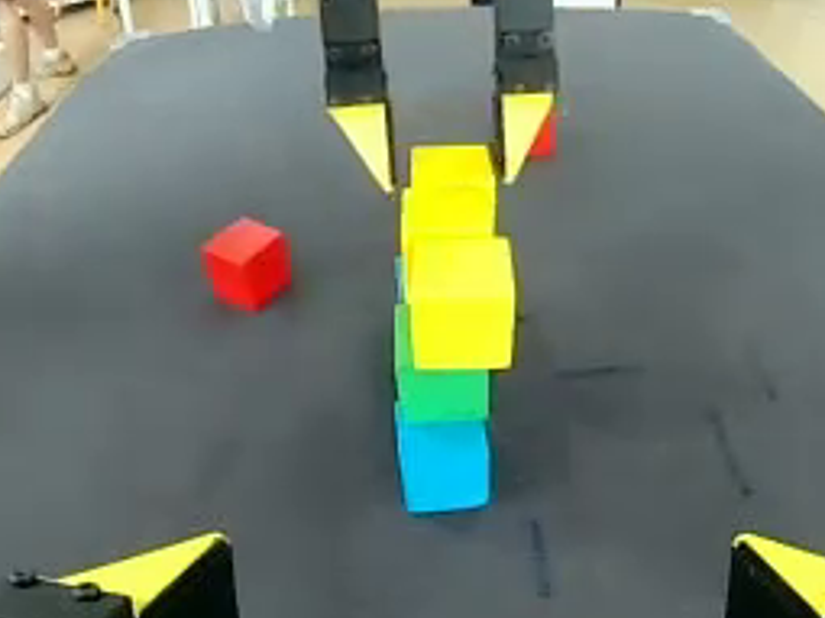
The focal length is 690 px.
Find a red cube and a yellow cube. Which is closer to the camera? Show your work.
Red cube: pixel (244, 257), depth ~ 30.5 cm
Yellow cube: pixel (461, 279), depth ~ 20.1 cm
Compare the depths: 20.1 < 30.5
Closer to the camera: yellow cube
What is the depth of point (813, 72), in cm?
269.9
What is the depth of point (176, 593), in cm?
8.5
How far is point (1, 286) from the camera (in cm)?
33.0
